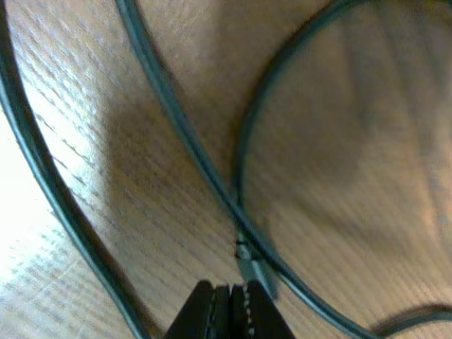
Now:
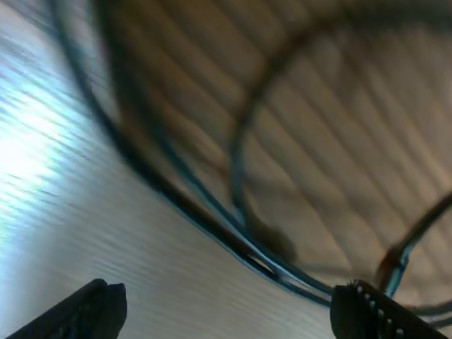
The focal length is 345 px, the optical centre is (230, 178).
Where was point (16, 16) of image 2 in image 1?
out of view
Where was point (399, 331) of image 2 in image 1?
on the gripper
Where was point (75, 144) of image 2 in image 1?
out of view
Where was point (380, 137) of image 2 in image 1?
out of view
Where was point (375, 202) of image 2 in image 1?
out of view
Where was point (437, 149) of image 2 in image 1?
out of view
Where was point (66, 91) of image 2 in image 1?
out of view
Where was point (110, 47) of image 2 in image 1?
out of view
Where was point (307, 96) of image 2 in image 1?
out of view
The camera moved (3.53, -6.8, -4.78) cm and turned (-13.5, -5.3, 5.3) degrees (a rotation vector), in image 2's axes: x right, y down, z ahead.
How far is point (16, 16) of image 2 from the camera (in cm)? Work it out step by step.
Same point in image 1: out of view, so can't triangulate
Depth ≈ 9.5 cm
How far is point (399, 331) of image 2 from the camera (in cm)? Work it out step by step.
Same point in image 1: it moves with the camera, so can't triangulate
Depth ≈ 6.8 cm
